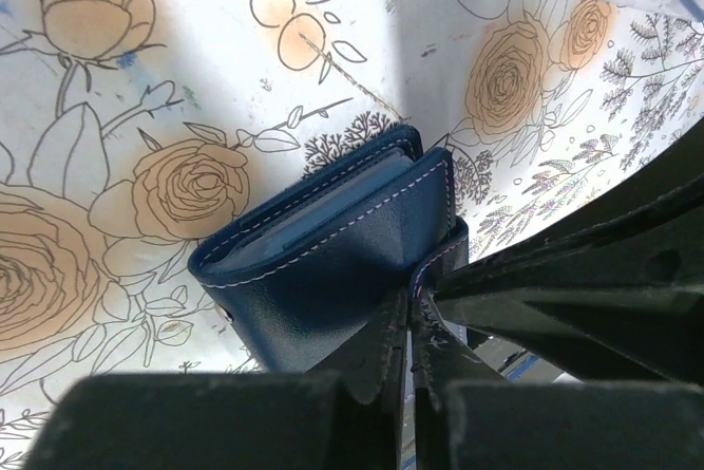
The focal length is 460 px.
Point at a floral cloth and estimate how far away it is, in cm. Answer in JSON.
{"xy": [164, 98], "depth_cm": 9.3}
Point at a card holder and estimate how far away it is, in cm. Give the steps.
Location: (357, 233)
Edges: (232, 321), (451, 171)
Size in the image = √((451 - 232)² + (321 - 171)²) = 265 px
Actual size ≈ 7.4 cm
Distance from the camera = focal length · actual size / size in the image = 460 · 7.4 / 265 = 12.8 cm
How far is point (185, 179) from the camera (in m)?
0.104
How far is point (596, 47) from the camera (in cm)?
17.7
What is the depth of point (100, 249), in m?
0.100
